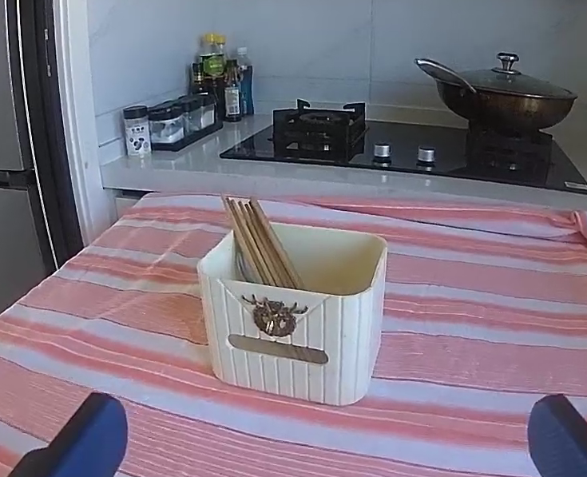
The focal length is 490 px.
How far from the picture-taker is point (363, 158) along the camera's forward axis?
98.0cm

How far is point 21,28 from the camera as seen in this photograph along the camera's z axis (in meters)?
0.840

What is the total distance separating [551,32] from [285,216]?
2.997 ft

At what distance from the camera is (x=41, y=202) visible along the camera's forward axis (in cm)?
101.6

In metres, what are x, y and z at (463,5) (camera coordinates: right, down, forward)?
(0.448, -0.633, 1.159)

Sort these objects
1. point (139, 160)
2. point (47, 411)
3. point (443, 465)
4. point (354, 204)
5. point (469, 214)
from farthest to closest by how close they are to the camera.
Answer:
point (139, 160)
point (354, 204)
point (469, 214)
point (47, 411)
point (443, 465)

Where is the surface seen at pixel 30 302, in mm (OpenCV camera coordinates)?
(-374, 88, 621)

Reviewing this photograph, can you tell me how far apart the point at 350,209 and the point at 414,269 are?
19.8cm

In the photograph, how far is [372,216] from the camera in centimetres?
81.2

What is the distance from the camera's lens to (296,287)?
0.508 meters

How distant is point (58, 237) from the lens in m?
1.042

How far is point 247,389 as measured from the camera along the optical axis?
1.549ft

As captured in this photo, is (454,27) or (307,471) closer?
(307,471)

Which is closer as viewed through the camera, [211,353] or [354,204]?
[211,353]

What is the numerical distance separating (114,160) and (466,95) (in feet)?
2.502

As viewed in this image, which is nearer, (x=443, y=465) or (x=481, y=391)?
(x=443, y=465)

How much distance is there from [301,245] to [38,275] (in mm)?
906

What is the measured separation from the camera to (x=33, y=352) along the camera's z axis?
0.517m

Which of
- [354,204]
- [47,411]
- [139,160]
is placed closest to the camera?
[47,411]

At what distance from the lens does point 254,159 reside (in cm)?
99.7

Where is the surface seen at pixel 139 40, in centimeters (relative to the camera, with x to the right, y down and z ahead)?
(-37.3, -47.2, 106.6)

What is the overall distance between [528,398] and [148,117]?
93.3cm

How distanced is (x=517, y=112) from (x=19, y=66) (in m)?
1.046
